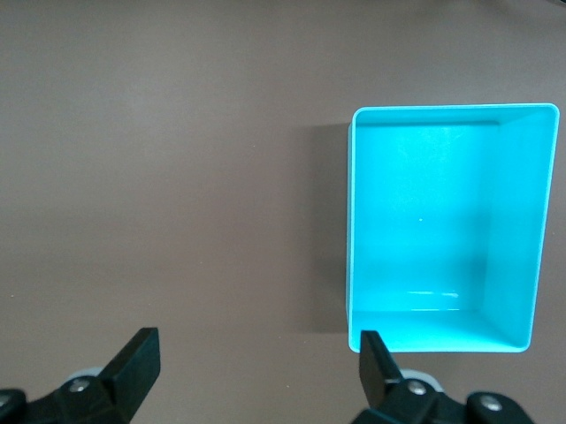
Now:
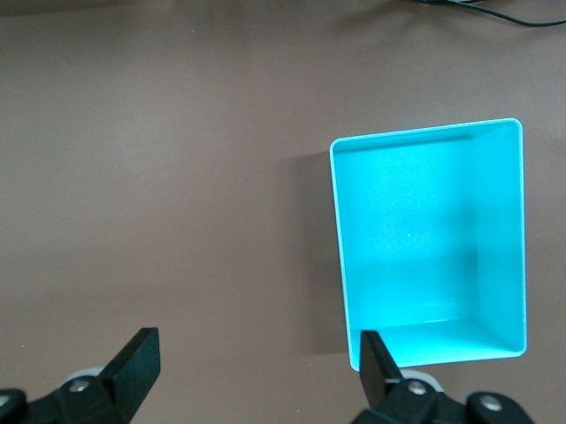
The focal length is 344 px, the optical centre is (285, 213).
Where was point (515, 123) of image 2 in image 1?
[552, 109]
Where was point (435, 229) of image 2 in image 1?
[449, 216]
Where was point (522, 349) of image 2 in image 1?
[525, 345]
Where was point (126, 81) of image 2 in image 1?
[141, 27]
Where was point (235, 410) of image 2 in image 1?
[225, 379]
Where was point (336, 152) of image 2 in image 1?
[357, 124]
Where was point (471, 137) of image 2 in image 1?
[499, 123]
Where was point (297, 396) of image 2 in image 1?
[289, 371]
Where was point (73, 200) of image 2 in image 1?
[76, 151]
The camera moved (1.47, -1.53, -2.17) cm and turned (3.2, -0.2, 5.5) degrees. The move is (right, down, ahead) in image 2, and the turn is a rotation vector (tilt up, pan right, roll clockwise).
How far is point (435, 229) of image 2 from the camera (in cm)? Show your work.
In image 1: (449, 216)
Lens distortion: small
With the camera's turn undone = (449, 216) rotated by (-3.2, 0.2, -5.5) degrees = (451, 219)
Disparity in x = 451 − 435 = 16 px
Pixels from centre = 451 − 285 = 166 px
Depth = (focal length × move right − pixels from centre × move ahead) / disparity = (344 × 1.47 − 166 × (-2.17)) / 16 = (505.68 − (-360.22)) / 16 = 865.9 / 16 = 54.1 cm
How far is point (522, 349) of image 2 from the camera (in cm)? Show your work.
In image 1: (525, 345)
Lens distortion: small
With the camera's turn undone = (525, 345) rotated by (-3.2, 0.2, -5.5) degrees = (545, 343)
Disparity in x = 545 − 522 = 23 px
Pixels from centre = 545 − 285 = 260 px
Depth = (focal length × move right − pixels from centre × move ahead) / disparity = (344 × 1.47 − 260 × (-2.17)) / 23 = (505.68 − (-564.2)) / 23 = 1069.88 / 23 = 46.5 cm
